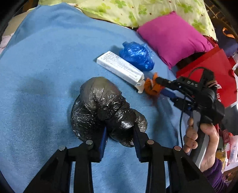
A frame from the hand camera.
Operator: Compute the norm of the vector from the blue blanket located at [44, 74] to the white carton located at [120, 68]. I need it in mm. Format: JSON
Robot: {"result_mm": 154}
Operator: Tell me the distance from the camera to the blue blanket located at [44, 74]. I need it in mm. Format: JSON
Robot: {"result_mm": 124}
Operator: How far back from the lens is the white carton located at [120, 68] in mm? Format: JSON
Robot: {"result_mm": 176}
Operator: How far does the crumpled blue plastic bag located at [137, 54] lie from the point of view of this shot in mm? Format: JSON
Robot: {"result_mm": 188}
Operator: Which one is farther, camera-wise: the orange wrapper located at [150, 87] or the magenta cushion located at [172, 37]? Format: JSON
Robot: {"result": "magenta cushion"}
Operator: Looking at this photo, is the spot at [75, 149] farther from the camera than the spot at [69, 115]? Format: JSON
Robot: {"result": false}
